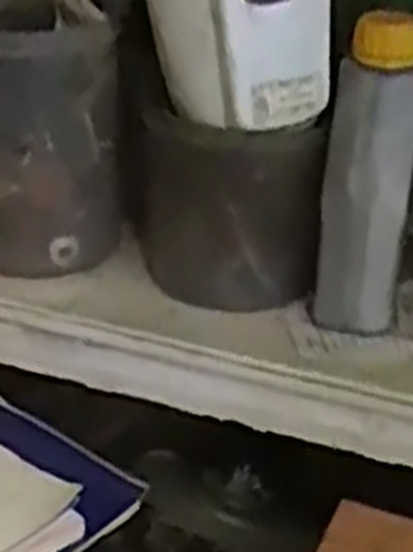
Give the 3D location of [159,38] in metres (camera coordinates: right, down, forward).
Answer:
(-0.030, -0.155, 0.729)

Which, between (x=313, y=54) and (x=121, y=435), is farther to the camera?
(x=121, y=435)

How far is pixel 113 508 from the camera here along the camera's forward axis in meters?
0.672

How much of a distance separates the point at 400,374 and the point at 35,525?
0.824 feet

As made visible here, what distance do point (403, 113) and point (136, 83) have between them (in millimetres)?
188

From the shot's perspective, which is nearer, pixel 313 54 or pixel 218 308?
pixel 313 54

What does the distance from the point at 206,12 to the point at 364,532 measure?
0.330 meters

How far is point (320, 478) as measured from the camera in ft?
2.689

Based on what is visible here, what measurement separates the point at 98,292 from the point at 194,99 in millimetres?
159

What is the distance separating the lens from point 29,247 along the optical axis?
78.4 cm

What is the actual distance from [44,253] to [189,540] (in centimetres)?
23.2

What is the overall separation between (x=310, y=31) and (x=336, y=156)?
0.081 meters

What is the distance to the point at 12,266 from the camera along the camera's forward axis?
0.799 meters

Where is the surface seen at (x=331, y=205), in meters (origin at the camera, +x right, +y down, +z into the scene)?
(0.083, -0.047, 0.714)

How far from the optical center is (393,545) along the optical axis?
61.9cm

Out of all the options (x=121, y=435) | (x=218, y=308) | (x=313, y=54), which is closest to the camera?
(x=313, y=54)

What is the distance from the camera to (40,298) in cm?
79.0

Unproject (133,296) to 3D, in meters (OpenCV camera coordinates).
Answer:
(-0.052, 0.015, 0.774)

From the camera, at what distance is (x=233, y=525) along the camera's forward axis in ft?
2.415

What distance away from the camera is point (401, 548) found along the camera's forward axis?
2.029 ft

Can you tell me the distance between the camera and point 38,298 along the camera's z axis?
0.790m

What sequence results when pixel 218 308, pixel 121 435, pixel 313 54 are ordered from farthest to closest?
pixel 121 435
pixel 218 308
pixel 313 54
